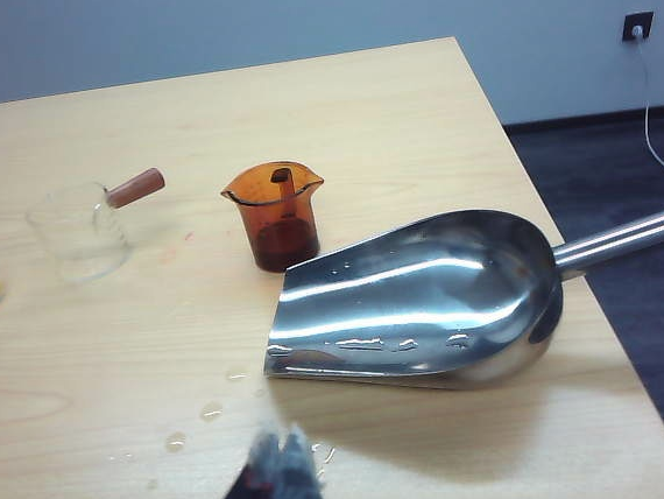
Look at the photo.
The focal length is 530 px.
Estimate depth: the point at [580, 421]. 26.0 centimetres
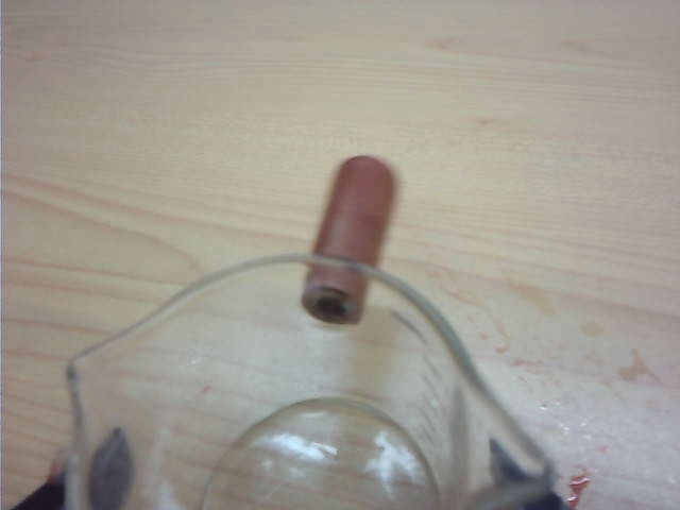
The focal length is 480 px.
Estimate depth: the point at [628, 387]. 12.4 centimetres
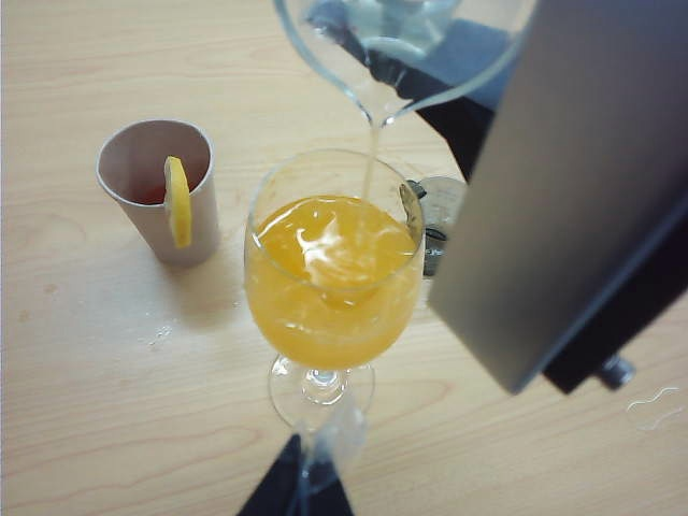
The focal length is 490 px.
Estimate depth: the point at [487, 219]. 7.6 centimetres
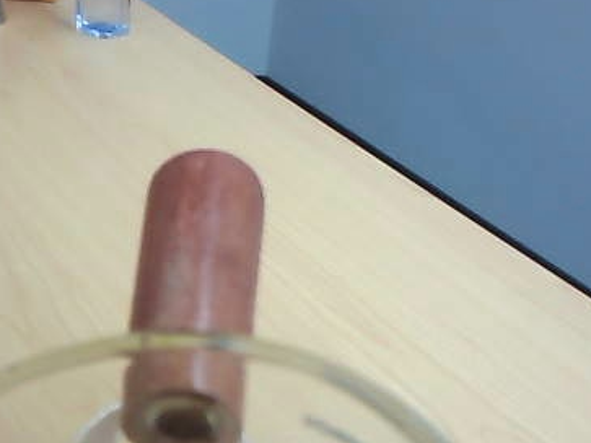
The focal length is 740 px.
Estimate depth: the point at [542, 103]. 175.2 centimetres
